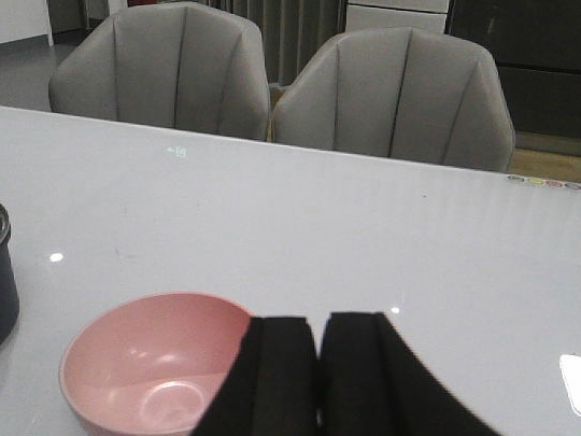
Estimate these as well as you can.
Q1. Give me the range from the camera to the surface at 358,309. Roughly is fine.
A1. 514 mm.

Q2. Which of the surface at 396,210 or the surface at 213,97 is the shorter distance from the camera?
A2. The surface at 396,210.

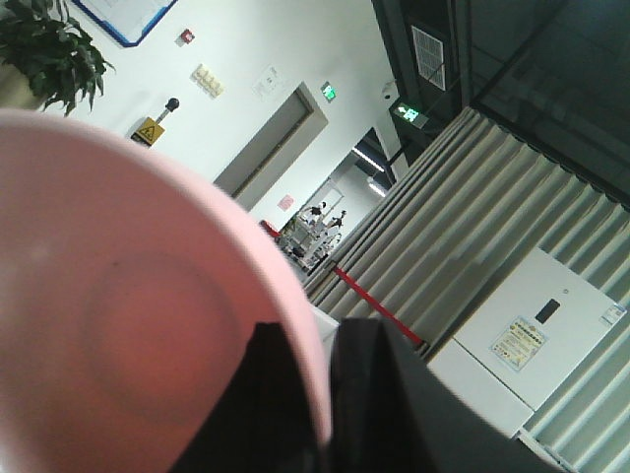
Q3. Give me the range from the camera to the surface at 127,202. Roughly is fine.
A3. 136 mm.

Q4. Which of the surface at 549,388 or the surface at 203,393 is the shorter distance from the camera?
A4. The surface at 203,393.

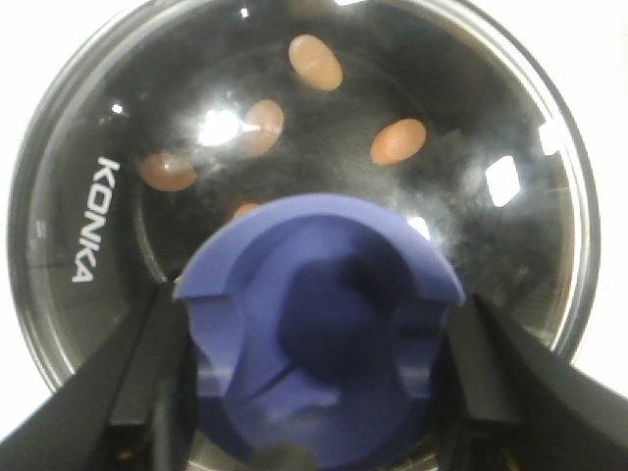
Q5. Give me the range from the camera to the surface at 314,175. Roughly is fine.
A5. 228 mm.

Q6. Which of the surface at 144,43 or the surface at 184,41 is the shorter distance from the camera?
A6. The surface at 144,43.

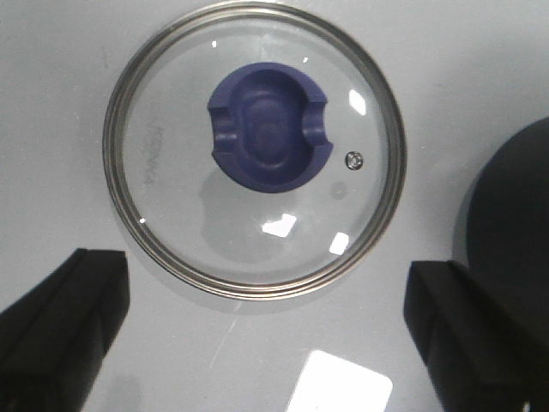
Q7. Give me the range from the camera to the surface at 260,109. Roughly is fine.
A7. 204 mm.

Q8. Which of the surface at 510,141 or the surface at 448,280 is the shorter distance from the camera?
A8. The surface at 448,280.

